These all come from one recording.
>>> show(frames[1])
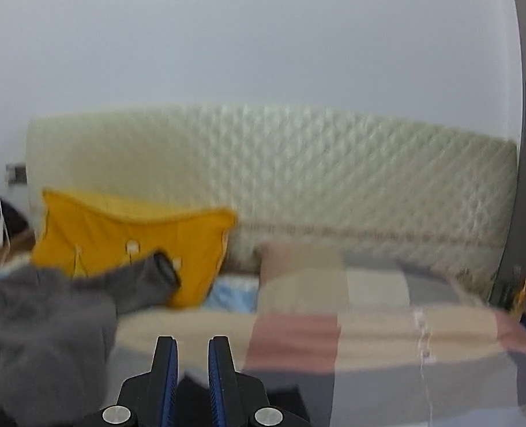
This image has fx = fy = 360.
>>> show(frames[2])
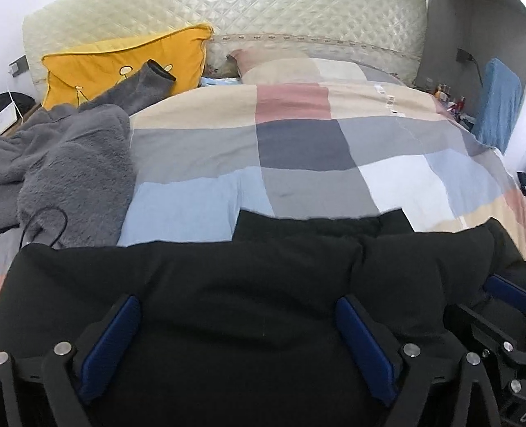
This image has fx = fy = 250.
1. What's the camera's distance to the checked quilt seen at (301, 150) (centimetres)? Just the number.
43.9
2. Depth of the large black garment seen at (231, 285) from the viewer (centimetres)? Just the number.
11.8
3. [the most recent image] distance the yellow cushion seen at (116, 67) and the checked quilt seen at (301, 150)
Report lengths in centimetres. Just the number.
64.7
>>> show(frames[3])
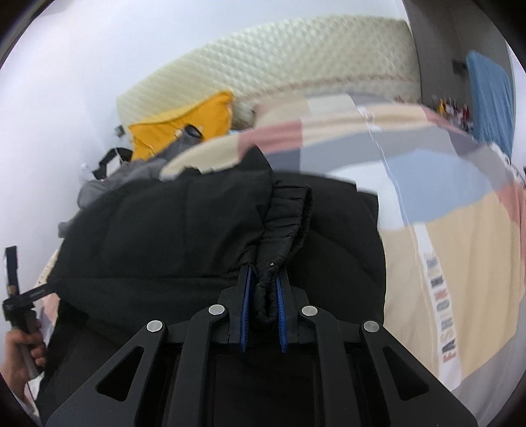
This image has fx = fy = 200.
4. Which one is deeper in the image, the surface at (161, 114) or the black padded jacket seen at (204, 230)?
surface at (161, 114)
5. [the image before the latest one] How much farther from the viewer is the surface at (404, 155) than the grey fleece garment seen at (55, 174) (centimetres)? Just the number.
17.6
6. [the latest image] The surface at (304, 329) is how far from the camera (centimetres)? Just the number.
6.6
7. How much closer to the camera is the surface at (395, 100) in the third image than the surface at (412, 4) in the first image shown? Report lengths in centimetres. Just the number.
25.6
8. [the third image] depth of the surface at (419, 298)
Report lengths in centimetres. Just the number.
15.8
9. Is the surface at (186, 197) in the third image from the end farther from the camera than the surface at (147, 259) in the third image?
yes
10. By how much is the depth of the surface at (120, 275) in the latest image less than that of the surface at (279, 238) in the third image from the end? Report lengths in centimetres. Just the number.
89.7
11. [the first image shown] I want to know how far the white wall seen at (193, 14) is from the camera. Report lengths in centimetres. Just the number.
98.3
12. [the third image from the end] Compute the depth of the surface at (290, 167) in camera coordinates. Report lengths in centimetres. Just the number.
99.9
